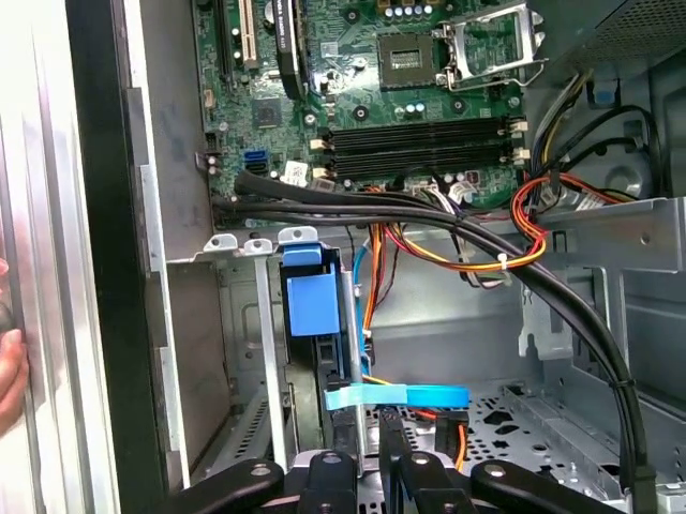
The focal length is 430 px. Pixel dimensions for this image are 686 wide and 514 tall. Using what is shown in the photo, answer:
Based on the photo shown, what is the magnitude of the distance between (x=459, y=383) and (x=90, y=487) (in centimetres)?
32.1

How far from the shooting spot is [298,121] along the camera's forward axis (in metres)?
0.324

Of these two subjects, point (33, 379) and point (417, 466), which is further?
point (33, 379)

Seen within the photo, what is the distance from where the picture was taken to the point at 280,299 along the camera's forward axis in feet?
0.648

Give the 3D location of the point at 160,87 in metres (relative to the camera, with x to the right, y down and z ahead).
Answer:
(-0.109, -0.104, 0.251)

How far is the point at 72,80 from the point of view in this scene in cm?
16.7

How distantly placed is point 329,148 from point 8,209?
0.269 m

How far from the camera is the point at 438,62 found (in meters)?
0.323

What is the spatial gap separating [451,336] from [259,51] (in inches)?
10.65

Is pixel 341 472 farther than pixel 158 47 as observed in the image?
No

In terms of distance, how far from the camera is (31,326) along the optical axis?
1.136 ft

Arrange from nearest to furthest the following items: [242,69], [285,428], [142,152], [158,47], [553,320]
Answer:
[142,152] → [285,428] → [158,47] → [553,320] → [242,69]

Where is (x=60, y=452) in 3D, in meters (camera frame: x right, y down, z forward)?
(-0.237, 0.160, 0.351)

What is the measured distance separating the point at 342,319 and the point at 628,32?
246 mm

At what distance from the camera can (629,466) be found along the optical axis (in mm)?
199

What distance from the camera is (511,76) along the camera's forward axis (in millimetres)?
315

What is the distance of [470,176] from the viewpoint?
0.320m

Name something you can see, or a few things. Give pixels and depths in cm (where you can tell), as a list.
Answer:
- flat blue cable [407,397]
- motherboard [429,119]: 32.5 cm
